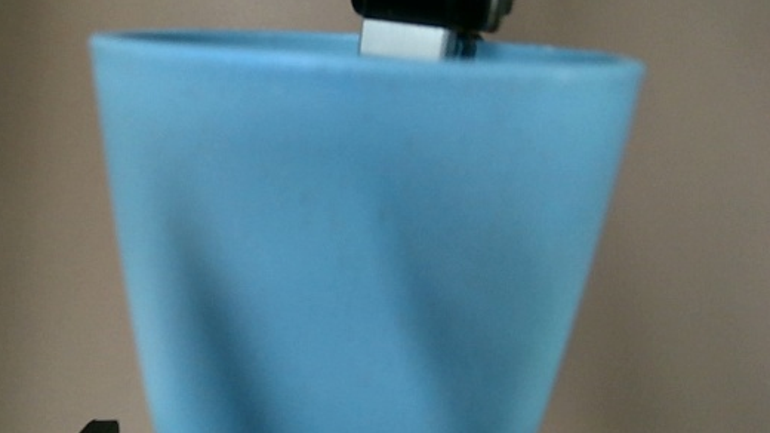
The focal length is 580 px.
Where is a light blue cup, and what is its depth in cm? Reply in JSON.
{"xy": [357, 236], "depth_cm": 10.7}
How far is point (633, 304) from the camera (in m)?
0.490
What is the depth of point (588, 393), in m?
0.477
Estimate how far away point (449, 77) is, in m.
0.099
